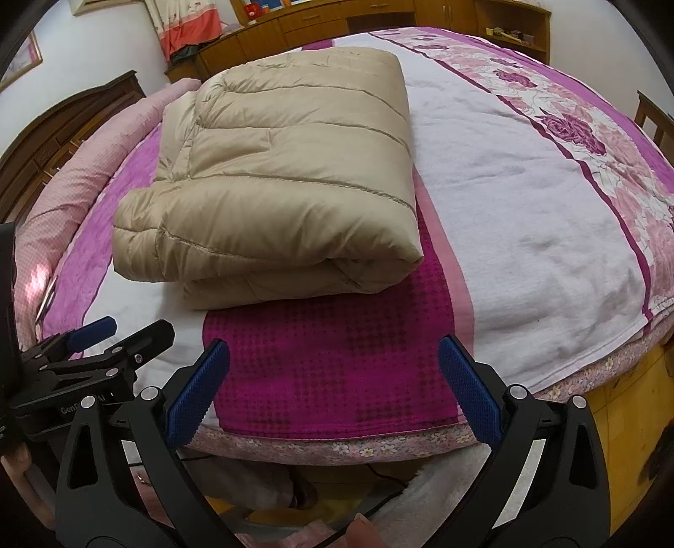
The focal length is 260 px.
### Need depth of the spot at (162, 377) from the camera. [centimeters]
19.3 centimeters

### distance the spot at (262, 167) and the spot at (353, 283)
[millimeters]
86 millimeters

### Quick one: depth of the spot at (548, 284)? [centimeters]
13.3 centimeters

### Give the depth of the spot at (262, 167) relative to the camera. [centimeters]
13.1 centimeters

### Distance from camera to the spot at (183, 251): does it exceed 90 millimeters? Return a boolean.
true

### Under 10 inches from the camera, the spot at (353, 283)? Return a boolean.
true

